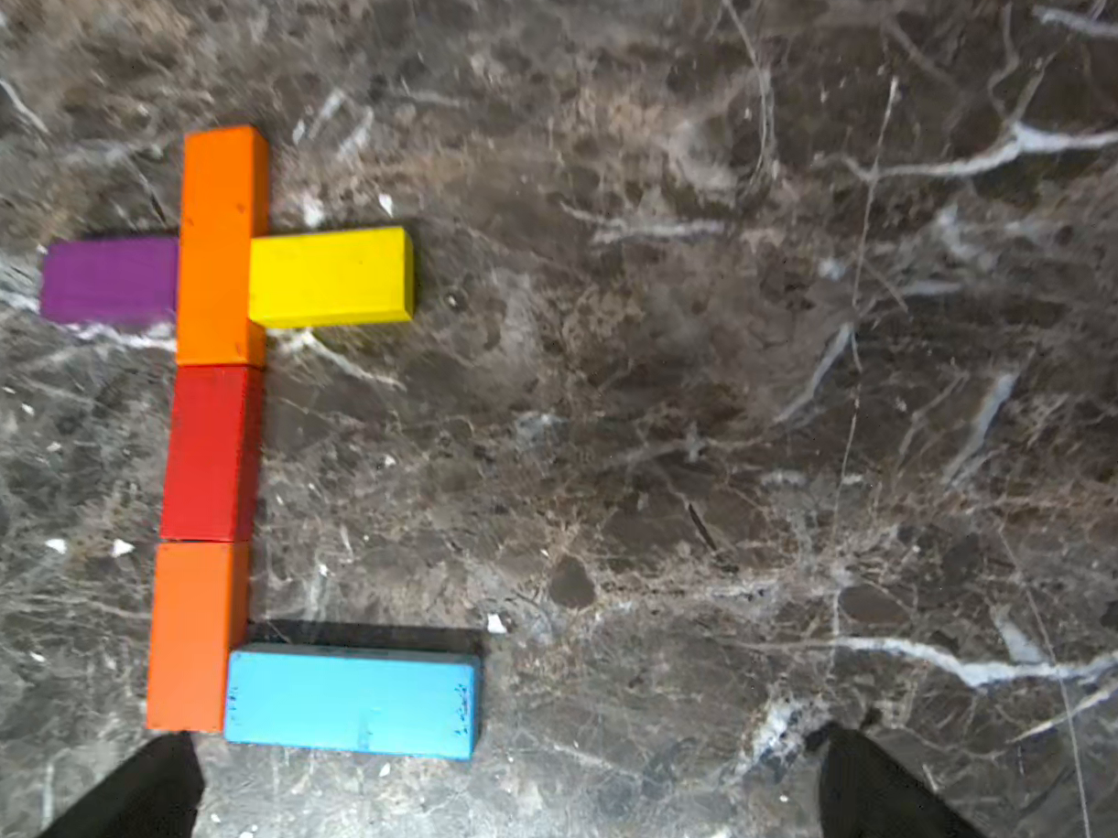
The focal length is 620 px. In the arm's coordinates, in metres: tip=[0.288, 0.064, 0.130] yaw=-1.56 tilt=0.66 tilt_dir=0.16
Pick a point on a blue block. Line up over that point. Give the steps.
Blue block: pixel (349, 702)
Spot straight below the gripper: (541, 639)
Offset right in the picture ~ -0.064 m
Offset up in the picture ~ -0.018 m
Picture right, in the arm's axes = (cos(yaw), sin(yaw)) = (cos(-1.56), sin(-1.56)) = (0.011, -1.000)
Picture up, in the arm's axes = (-sin(yaw), cos(yaw)) = (1.000, 0.011)
Move = offset right * picture right + offset up * picture up = -0.064 * (0.011, -1.000) + (-0.018) * (1.000, 0.011) = (-0.019, 0.064) m
Goal = tip + move = (0.288, 0.064) + (-0.019, 0.064) = (0.269, 0.128) m
Distance to move = sqrt((-0.019)**2 + 0.064**2) = 0.067 m
Lined up to begin with (within 0.02 m)? 0.067 >= 0.02, so no
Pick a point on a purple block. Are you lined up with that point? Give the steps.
Purple block: pixel (109, 279)
Spot straight below the gripper: (541, 639)
Offset right in the picture ~ -0.167 m
Offset up in the picture ~ 0.125 m
Picture right, in the arm's axes = (cos(yaw), sin(yaw)) = (cos(-1.56), sin(-1.56)) = (0.011, -1.000)
Picture up, in the arm's axes = (-sin(yaw), cos(yaw)) = (1.000, 0.011)
Move = offset right * picture right + offset up * picture up = -0.167 * (0.011, -1.000) + 0.125 * (1.000, 0.011) = (0.123, 0.168) m
Goal = tip + move = (0.288, 0.064) + (0.123, 0.168) = (0.411, 0.232) m
Distance to move = sqrt(0.123**2 + 0.168**2) = 0.208 m
Lined up (within 0.02 m)? 0.208 >= 0.02, so no
